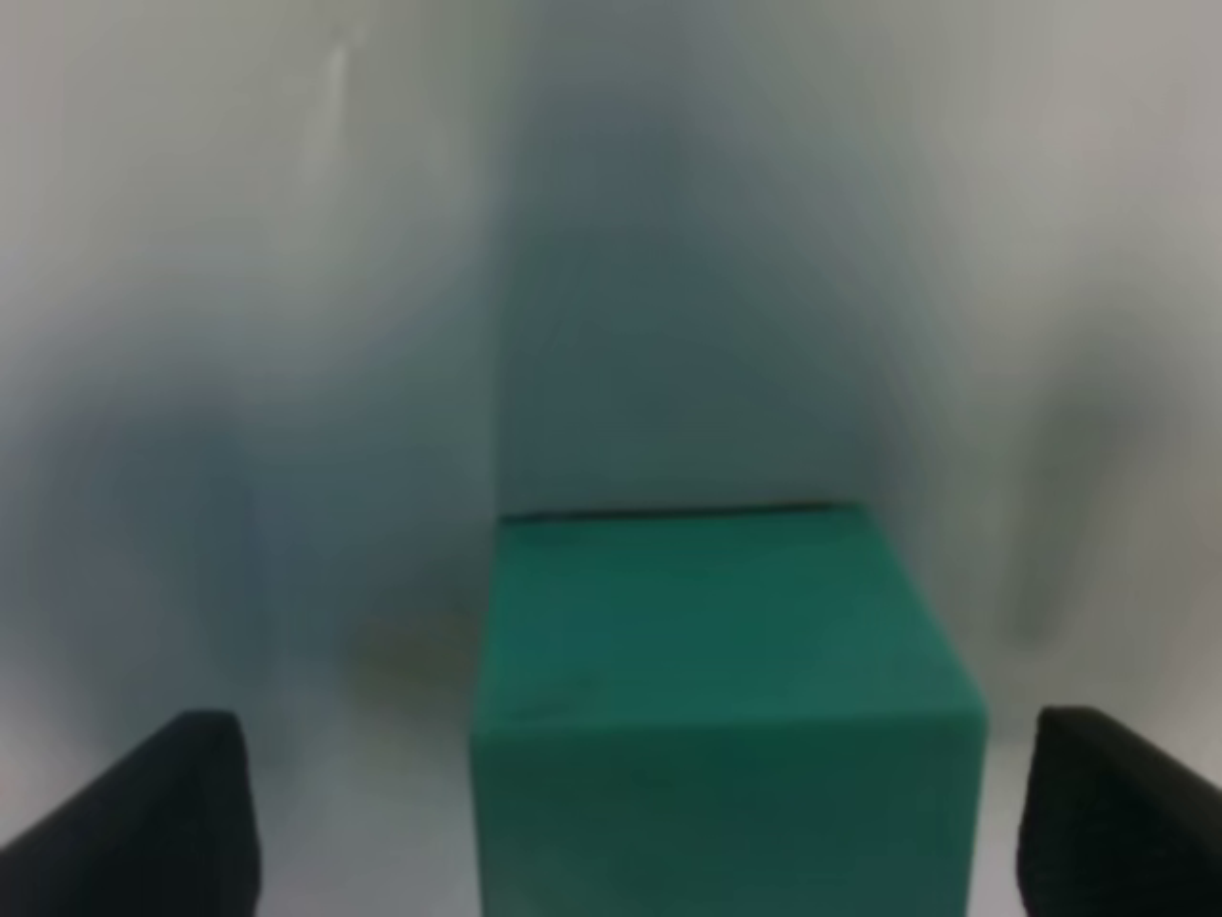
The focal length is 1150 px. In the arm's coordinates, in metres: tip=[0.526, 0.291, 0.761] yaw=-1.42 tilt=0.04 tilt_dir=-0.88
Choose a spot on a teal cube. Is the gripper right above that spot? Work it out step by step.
Teal cube: pixel (716, 707)
Where the gripper would land: (653, 748)
Offset right in the image ≈ 0.004 m
Offset up in the image ≈ 0.021 m
Image right, in the arm's axes = (cos(yaw), sin(yaw)) = (cos(-1.42), sin(-1.42)) = (0.150, -0.989)
Image up, in the arm's axes = (-sin(yaw), cos(yaw)) = (0.989, 0.150)
Move = offset right * image right + offset up * image up = 0.004 * (0.150, -0.989) + 0.021 * (0.989, 0.150) = (0.021, -0.001) m
Target = tip + move = (0.526, 0.291) + (0.021, -0.001) = (0.547, 0.290) m
Distance to move = sqrt(0.021^2 + (-0.001)^2) = 0.021 m
Lined up (within 0.02 m)? 0.021 >= 0.02, so no
